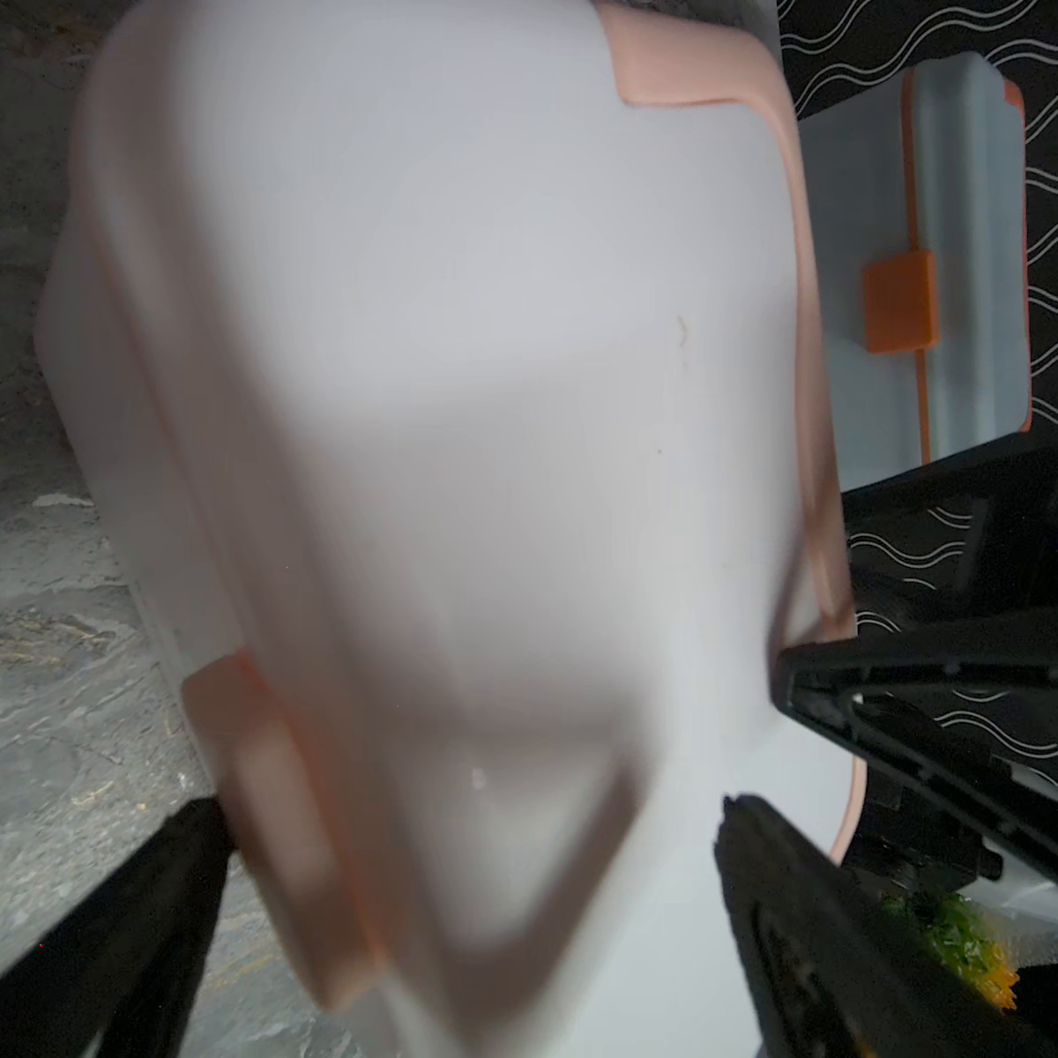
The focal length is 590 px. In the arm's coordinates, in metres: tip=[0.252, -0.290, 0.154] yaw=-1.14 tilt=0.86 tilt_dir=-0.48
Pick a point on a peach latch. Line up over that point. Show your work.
Peach latch: pixel (279, 825)
Going straight down, the gripper lands at: (199, 672)
Gap right in the image ≈ -0.028 m (measured parallel to the ground, though from here the point appears right of the landing spot)
Gap up in the image ≈ 0.006 m (measured parallel to the ground, though from here the point appears below the landing spot)
Image right, in the arm's axes = (cos(yaw), sin(yaw)) = (cos(-1.14), sin(-1.14)) = (0.418, -0.909)
Image up, in the arm's axes = (-sin(yaw), cos(yaw)) = (0.909, 0.418)
Move = gap right × image right + gap up × image up = -0.028 × (0.418, -0.909) + 0.006 × (0.909, 0.418) = (-0.006, 0.028) m
Target = tip + move = (0.252, -0.290) + (-0.006, 0.028) = (0.246, -0.262) m
Length of the move = √((-0.006)² + 0.028²) = 0.029 m
Lined up to begin with (within 0.02 m)? 0.029 ≥ 0.02, so no
